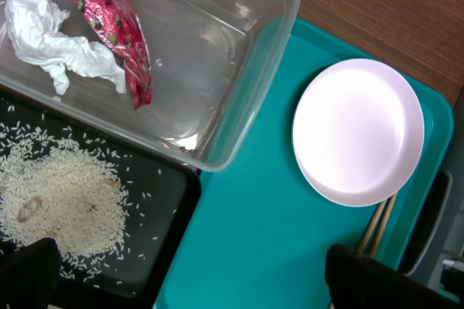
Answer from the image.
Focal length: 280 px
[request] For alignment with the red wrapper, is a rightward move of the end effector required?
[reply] no
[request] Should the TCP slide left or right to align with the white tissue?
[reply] Easy: left.
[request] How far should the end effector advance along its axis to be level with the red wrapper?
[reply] 244 mm from the fingertips.
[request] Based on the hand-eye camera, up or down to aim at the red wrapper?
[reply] It has to go up to point at the red wrapper.
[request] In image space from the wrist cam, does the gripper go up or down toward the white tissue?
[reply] That's a move up.
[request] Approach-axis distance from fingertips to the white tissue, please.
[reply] Roughly 217 mm ahead of the tips.
